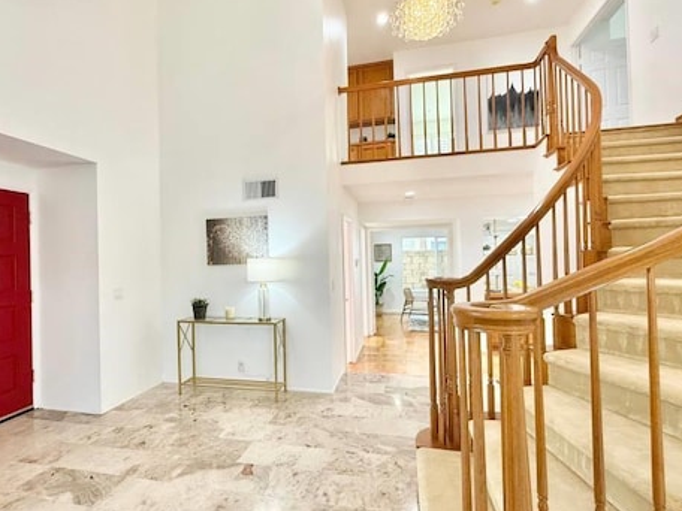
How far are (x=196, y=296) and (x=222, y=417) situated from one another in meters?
1.48

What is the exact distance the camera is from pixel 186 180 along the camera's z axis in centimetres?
457

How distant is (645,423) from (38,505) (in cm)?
317

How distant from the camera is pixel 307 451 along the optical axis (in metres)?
2.96

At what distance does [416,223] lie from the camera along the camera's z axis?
23.8 ft

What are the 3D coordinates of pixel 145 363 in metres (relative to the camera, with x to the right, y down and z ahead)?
(-2.13, 1.18, 4.30)

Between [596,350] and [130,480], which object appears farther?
[130,480]

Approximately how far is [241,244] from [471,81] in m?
5.14

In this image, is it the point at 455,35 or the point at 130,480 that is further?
the point at 455,35

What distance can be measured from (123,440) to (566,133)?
4865 mm

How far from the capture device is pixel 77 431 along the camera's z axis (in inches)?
129

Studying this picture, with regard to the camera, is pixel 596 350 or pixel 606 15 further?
pixel 606 15

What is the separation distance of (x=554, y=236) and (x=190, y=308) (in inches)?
143

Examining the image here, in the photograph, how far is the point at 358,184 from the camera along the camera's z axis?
540 centimetres

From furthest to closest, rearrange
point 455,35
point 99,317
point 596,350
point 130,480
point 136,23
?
point 455,35
point 136,23
point 99,317
point 130,480
point 596,350

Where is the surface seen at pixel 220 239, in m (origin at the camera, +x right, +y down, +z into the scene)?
(-1.36, -0.17, 4.46)

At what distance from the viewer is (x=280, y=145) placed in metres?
4.38

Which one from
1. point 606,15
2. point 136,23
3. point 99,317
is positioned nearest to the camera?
point 99,317

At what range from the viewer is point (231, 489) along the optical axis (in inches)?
96.4

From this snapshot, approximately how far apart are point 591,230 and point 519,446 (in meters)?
2.21

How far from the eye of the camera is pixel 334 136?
4.82 metres

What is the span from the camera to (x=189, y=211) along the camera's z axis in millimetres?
4559

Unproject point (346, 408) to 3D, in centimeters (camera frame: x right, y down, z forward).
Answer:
(3, 143, 383)
